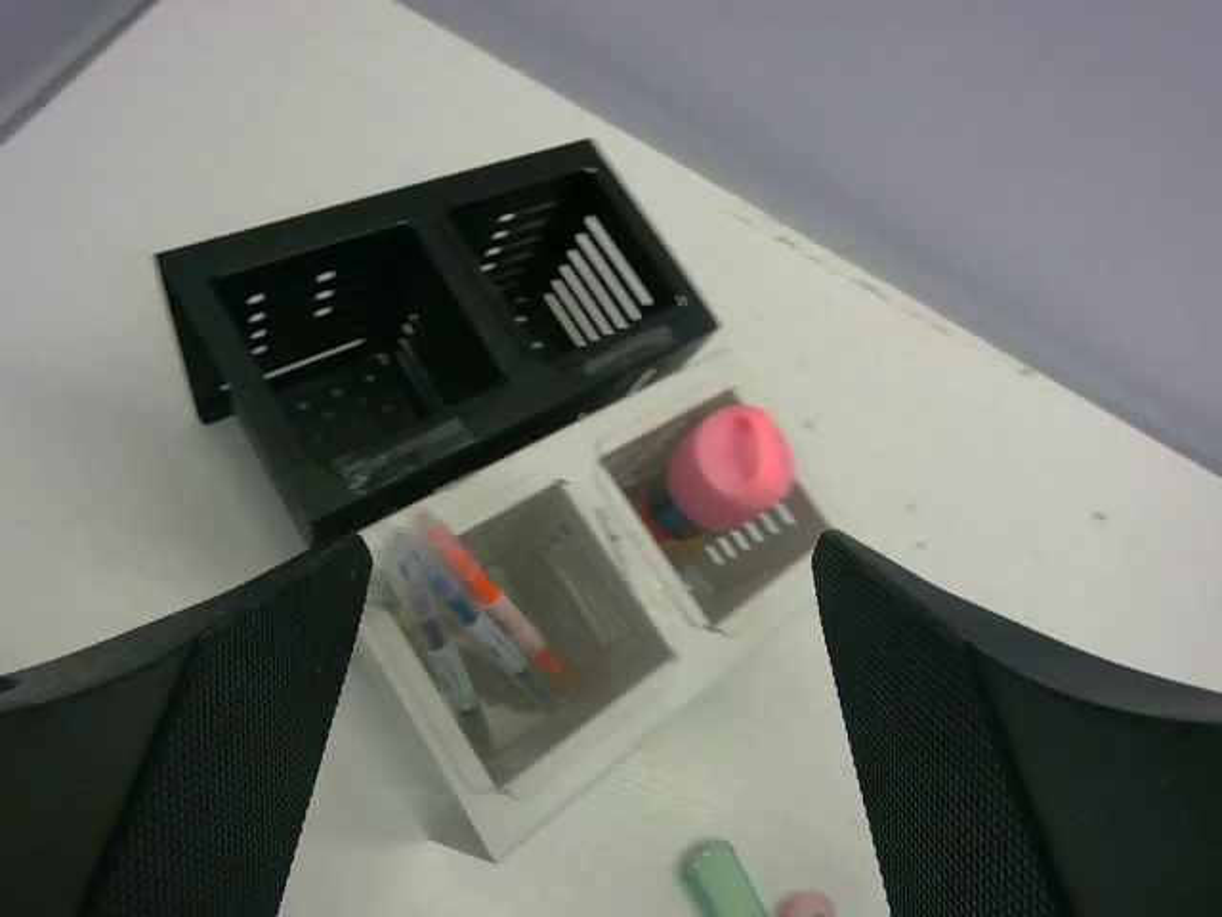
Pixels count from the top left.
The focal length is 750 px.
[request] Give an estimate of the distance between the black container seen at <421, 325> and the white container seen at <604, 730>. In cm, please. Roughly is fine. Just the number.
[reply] 18
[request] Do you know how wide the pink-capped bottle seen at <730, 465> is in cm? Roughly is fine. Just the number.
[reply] 4
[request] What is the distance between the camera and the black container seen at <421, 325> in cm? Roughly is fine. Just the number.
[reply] 32
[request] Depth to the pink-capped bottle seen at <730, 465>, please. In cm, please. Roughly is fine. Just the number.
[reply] 27
